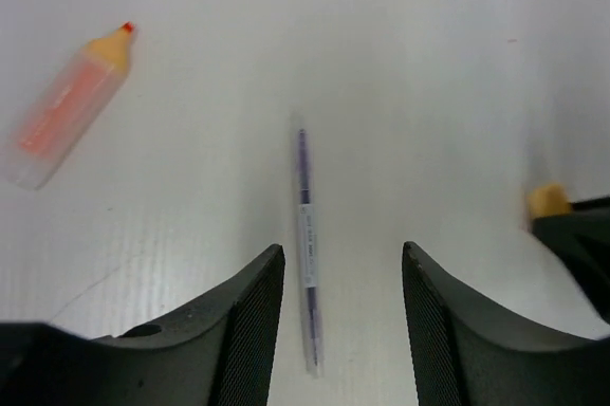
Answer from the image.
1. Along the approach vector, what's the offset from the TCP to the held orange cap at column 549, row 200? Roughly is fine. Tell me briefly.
Still 10 centimeters.
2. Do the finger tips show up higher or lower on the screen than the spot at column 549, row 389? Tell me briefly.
The finger tips are higher in the shot.
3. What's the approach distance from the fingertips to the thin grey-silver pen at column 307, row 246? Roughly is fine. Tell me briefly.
Approx. 6 centimeters.
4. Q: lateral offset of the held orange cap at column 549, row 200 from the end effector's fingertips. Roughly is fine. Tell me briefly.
About 14 centimeters to the right.
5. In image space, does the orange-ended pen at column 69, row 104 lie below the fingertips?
No.
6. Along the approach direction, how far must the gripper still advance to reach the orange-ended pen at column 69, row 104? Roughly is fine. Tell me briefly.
I'd say 9 centimeters.
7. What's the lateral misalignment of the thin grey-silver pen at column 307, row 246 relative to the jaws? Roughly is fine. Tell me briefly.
Around 2 centimeters to the left.
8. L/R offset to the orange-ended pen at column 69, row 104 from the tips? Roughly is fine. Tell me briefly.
Maybe 14 centimeters to the left.
